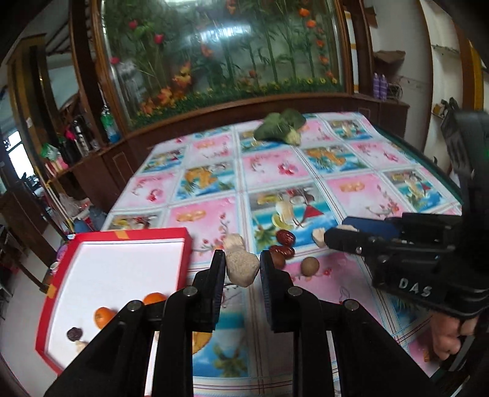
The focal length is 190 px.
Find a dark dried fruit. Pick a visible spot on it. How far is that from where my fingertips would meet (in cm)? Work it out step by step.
Where the fingertips would meet: pixel (242, 255), depth ≈ 13.1 cm
Dark dried fruit: pixel (286, 237), depth ≈ 23.2 cm
Forward = object depth − fingertip depth = 23.2 − 13.1 = 10.1 cm
Right of the fingertips ≈ 5.5 cm
Down from the fingertips ≈ 0.4 cm
Straight-line distance = √(forward² + right² + down²) = √(10.1² + 5.5² + 0.4²) = 11.5 cm
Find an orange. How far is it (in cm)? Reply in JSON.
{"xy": [155, 296], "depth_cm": 17.4}
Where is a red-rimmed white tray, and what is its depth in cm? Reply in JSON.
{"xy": [109, 269], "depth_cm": 23.4}
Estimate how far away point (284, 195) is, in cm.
31.3
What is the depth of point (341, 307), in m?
0.063
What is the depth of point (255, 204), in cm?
31.0
